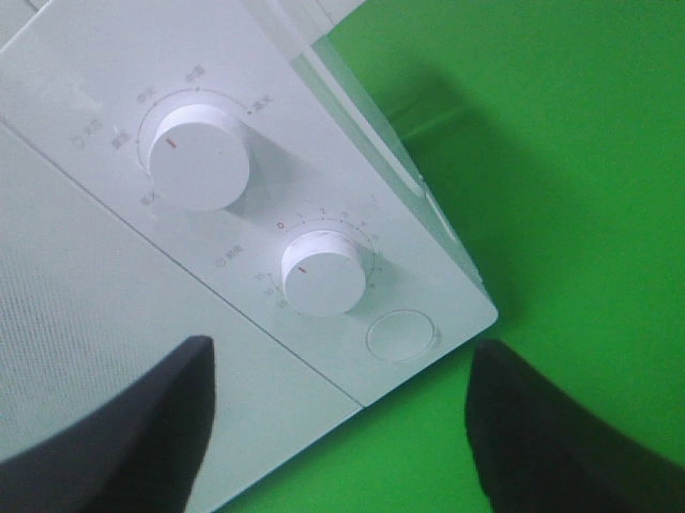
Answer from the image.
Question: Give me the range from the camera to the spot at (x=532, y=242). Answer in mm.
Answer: Maybe 319 millimeters.

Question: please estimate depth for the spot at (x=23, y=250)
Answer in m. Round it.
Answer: That's 0.22 meters.

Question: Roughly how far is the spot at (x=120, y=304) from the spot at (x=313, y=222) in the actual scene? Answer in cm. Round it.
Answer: Approximately 9 centimeters.

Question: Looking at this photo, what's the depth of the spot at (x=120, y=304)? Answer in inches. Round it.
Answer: Approximately 9 inches.

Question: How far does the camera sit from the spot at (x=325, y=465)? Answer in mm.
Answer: The spot at (x=325, y=465) sits about 301 millimeters away.

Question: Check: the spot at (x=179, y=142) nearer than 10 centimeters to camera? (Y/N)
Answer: N

